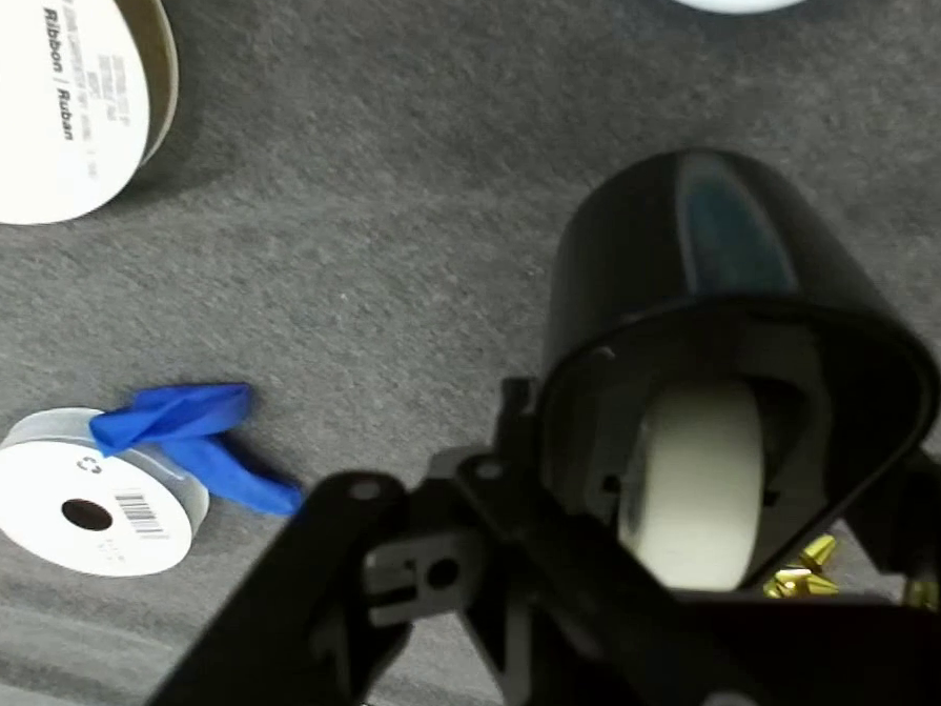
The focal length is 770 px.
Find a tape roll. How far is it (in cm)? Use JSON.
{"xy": [98, 512], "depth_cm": 31.4}
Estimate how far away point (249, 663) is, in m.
0.082
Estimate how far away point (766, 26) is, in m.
0.207
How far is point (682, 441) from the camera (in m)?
0.147
